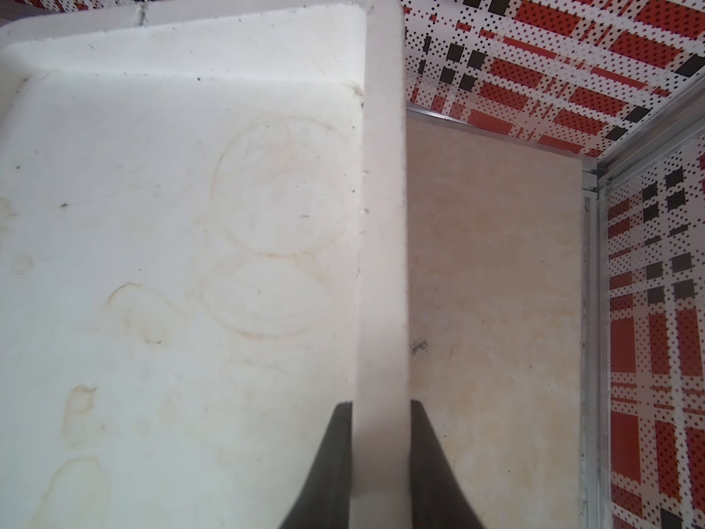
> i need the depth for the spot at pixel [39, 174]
approximately 141 millimetres
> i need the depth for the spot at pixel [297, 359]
approximately 108 millimetres
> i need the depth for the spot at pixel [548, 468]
approximately 325 millimetres
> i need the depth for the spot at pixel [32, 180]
approximately 141 millimetres
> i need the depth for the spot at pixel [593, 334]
approximately 386 millimetres
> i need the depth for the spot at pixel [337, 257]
approximately 118 millimetres
